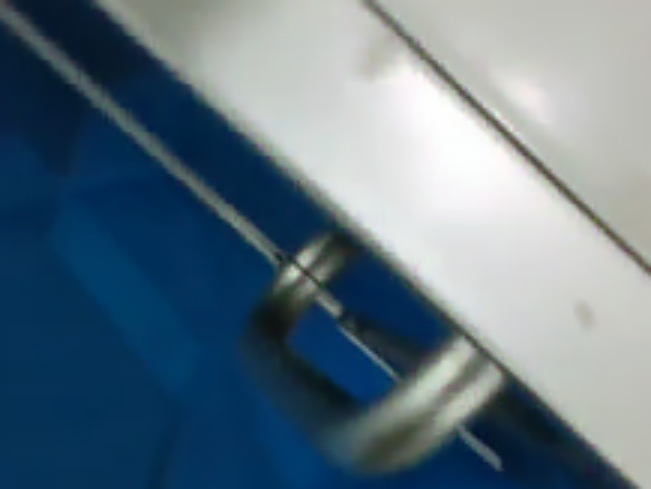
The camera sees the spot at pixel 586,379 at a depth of 7.8 in.
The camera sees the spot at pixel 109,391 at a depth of 17.7 in.
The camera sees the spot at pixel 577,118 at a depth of 7.6 in.
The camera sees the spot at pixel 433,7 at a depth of 7.3 in.
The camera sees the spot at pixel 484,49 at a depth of 7.4 in.
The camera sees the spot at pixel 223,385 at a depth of 18.0 in.
